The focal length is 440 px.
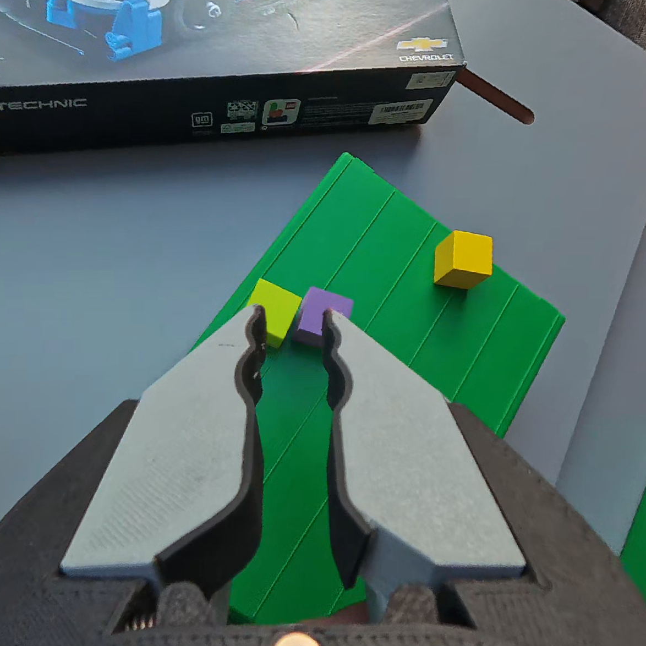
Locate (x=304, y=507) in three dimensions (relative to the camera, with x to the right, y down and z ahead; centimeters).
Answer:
(-1.1, 10.3, 23.7)

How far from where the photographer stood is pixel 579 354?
43.2cm

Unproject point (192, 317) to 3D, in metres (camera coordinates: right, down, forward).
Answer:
(-0.106, -0.003, 0.351)

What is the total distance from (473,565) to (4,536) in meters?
0.070

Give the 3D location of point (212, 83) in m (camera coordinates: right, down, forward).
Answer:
(-0.082, -0.171, 0.330)

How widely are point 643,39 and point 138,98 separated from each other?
200.4 centimetres

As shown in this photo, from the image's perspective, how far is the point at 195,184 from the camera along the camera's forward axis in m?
0.378

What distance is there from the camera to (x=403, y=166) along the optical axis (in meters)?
0.435

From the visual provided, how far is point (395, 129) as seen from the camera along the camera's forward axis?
1.449 feet

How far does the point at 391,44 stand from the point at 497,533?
39.0 centimetres

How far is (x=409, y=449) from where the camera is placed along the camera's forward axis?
8.3 centimetres

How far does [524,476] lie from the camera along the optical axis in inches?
3.10

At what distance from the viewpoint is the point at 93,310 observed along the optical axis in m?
0.333

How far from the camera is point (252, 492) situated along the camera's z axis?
0.075 meters

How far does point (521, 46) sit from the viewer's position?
1.654 ft
